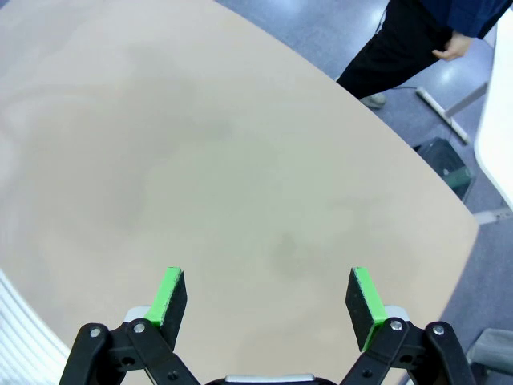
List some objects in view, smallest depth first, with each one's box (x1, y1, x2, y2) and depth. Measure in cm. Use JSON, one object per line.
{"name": "white table", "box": [0, 0, 478, 382], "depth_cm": 38.9}
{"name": "black trash bin", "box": [413, 137, 475, 201], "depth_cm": 101.5}
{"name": "gray shoe", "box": [360, 93, 386, 109], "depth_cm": 150.3}

